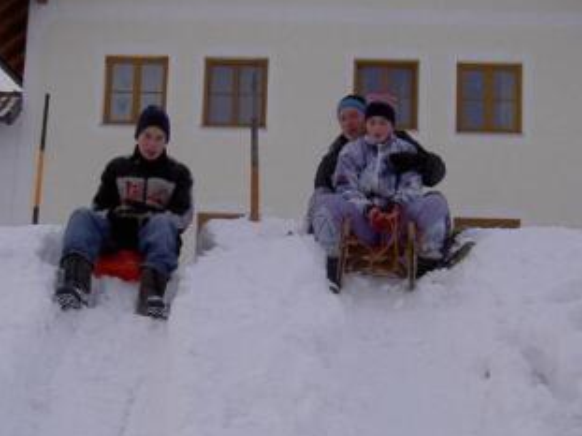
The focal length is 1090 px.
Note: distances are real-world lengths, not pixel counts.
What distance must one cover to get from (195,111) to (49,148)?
1.98m

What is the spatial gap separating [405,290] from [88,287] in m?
2.25

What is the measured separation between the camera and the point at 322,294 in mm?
7228

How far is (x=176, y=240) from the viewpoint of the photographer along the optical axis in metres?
7.71

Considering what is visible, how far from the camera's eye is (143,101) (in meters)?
14.2

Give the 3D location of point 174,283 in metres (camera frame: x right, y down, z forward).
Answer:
(-0.86, 0.49, 8.00)

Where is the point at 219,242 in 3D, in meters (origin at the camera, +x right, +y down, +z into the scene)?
(-0.54, 0.18, 8.22)

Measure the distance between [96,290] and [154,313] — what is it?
0.59 meters

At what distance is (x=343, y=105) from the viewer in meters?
8.98

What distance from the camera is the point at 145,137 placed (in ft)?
26.5

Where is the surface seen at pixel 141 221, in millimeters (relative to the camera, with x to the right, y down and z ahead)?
(-1096, 27, 7892)

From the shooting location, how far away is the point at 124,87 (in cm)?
1422

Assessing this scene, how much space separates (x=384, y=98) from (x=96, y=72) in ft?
22.2

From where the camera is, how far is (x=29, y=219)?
46.0 feet

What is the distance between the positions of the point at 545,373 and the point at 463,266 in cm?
163

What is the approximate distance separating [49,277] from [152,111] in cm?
163

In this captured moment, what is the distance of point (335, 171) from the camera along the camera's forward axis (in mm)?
8364

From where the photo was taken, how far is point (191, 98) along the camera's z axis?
555 inches
